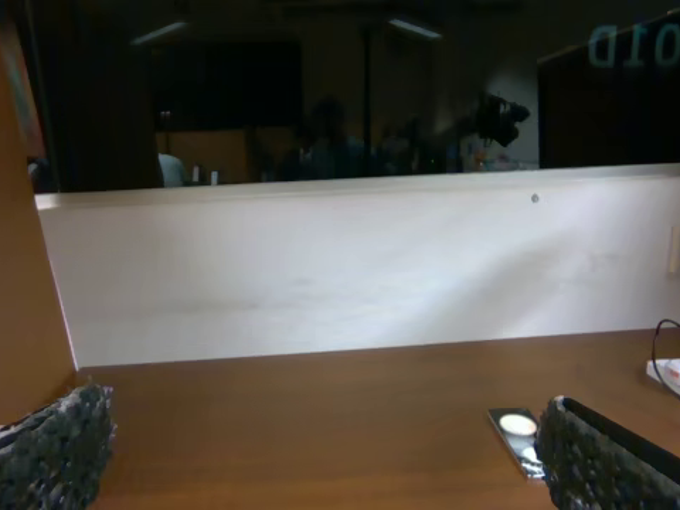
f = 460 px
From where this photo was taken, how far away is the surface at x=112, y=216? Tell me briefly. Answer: Its depth is about 37.4 inches.
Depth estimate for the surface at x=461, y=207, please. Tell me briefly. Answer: Its depth is about 40.0 inches.
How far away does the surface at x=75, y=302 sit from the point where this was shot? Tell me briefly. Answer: Approximately 38.6 inches.
